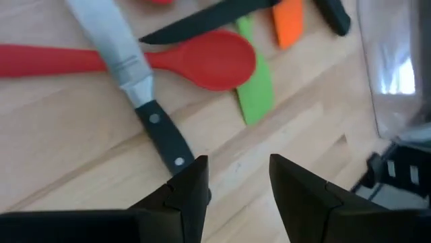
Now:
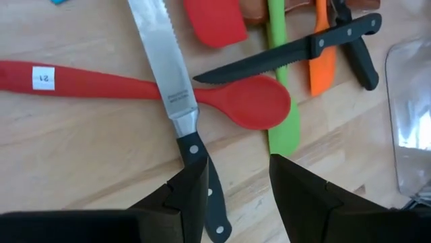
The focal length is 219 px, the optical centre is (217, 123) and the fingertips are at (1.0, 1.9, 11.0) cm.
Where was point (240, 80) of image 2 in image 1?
[196, 38]
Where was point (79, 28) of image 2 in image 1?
out of view
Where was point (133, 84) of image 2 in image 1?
[72, 56]
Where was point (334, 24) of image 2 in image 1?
out of view
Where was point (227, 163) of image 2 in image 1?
[198, 130]
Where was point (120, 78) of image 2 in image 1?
[57, 50]
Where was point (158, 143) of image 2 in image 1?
[117, 119]
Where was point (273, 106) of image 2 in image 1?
[238, 63]
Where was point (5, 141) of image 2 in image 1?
out of view
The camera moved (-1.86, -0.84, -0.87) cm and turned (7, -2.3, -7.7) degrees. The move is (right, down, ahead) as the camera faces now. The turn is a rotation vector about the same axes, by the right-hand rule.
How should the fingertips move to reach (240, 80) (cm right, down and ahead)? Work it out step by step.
Match in image 1: (196, 38)
Lens distortion: small
Without the rotation = (196, 38) rotated by (-7, 2.3, 7.7) degrees = (215, 66)
Disparity in x = 215 − 240 = -25 px
Pixels from centre = 215 − 217 = -2 px
Depth = (focal length × move right − pixels from centre × move ahead) ÷ disparity = (219 × (-1.86) − (-2) × (-0.87)) ÷ (-25) = (-407.34 − 1.74) ÷ (-25) = -409.08 ÷ (-25) = 16.4 cm
Right of the camera = (x − centre x) × depth ÷ focal length = (240 − 217) × 16.4 ÷ 219 = 1.7 cm
Down from the camera = (y − centre y) × depth ÷ focal length = (80 − 123) × 16.4 ÷ 219 = -3.2 cm
From the fingertips = (right, down, depth) − fingertips = (1.7, -3.2, 16.4) − (1.0, 1.9, 11.0) = (0.7, -5.1, 5.4) cm
Would closing now pinch that exact spot? no
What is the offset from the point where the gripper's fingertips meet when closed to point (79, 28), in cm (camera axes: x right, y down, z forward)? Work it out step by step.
Match in image 1: out of view, so can't triangulate
Depth by eye ≈ 13.1 cm
Right of the camera = (x − centre x) × depth ÷ focal length = (79 − 217) × 13.1 ÷ 219 = -8.3 cm
Down from the camera = (y − centre y) × depth ÷ focal length = (28 − 123) × 13.1 ÷ 219 = -5.7 cm
From the fingertips = (right, down, depth) − fingertips = (-8.3, -5.7, 13.1) − (1.0, 1.9, 11.0) = (-9.3, -7.6, 2.1) cm
Would closing now pinch that exact spot? no
